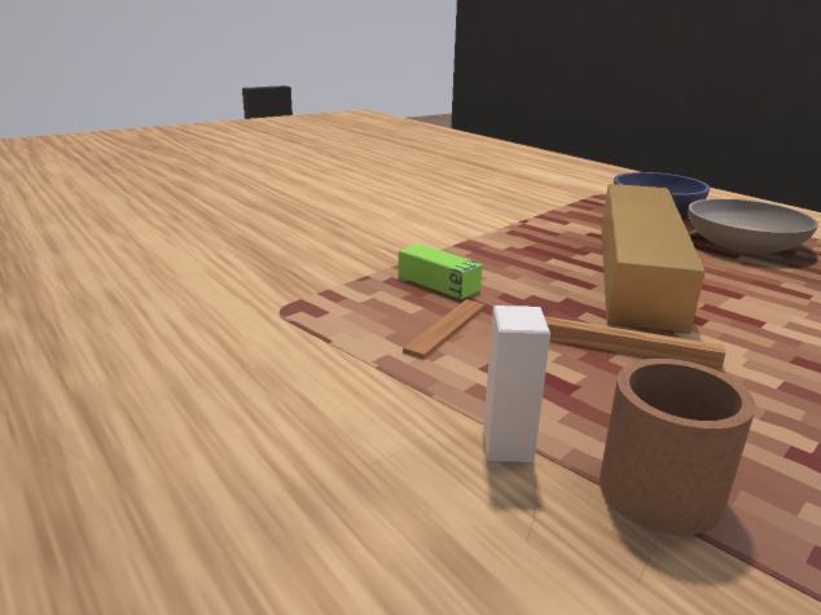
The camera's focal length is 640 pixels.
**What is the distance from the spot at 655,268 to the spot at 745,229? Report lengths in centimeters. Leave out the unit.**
16.3

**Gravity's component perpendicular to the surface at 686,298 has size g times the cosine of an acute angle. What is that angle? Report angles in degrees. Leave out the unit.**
90

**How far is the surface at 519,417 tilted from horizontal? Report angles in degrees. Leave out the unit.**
90

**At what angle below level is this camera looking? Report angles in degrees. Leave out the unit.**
25

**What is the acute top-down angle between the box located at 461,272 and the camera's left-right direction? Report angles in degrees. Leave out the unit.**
42

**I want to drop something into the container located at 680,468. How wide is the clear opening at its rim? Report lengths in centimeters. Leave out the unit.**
3.8

